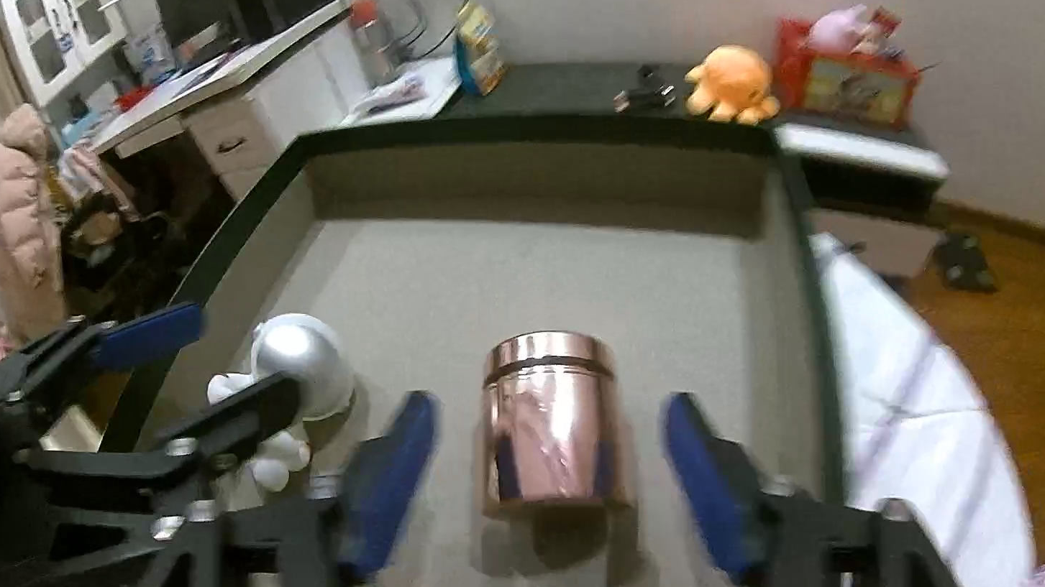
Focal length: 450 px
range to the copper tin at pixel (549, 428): 11.8 centimeters
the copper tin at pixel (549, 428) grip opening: 4.2 centimeters
